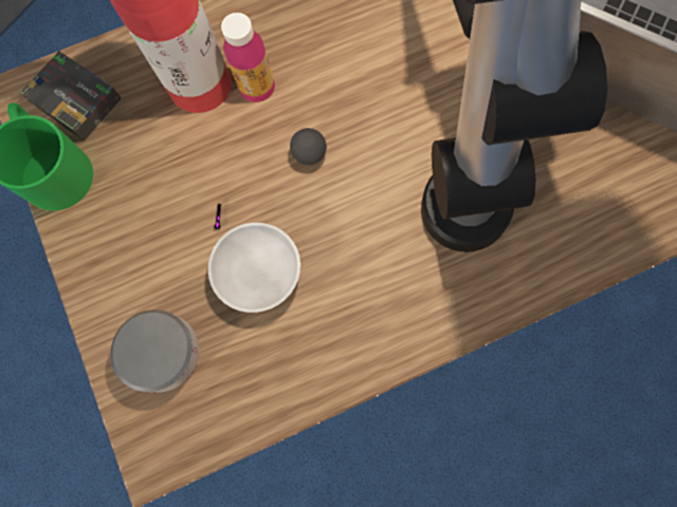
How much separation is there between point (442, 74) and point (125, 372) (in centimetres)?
49.4

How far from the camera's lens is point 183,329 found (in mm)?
675

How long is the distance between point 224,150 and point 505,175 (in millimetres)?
343

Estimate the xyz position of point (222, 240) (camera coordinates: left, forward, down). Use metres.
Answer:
(0.125, 0.701, -0.014)

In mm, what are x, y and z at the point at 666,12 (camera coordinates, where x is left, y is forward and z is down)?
(-401, 763, -295)

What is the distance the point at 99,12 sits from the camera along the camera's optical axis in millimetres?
1810

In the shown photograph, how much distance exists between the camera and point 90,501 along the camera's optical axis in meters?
1.492

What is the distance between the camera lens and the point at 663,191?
2.364ft

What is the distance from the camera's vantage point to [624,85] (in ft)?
2.218

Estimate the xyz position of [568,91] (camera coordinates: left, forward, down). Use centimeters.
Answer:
(-16.8, 46.0, -11.9)

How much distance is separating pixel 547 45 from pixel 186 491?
1.357 m

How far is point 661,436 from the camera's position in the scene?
4.789 feet

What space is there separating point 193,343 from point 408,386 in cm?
92.6

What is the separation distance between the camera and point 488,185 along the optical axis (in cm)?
58.1

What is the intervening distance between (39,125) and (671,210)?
0.711 meters

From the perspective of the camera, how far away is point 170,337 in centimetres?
67.3

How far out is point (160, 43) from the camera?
63.0 cm

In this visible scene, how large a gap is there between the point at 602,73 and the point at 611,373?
47.80 inches
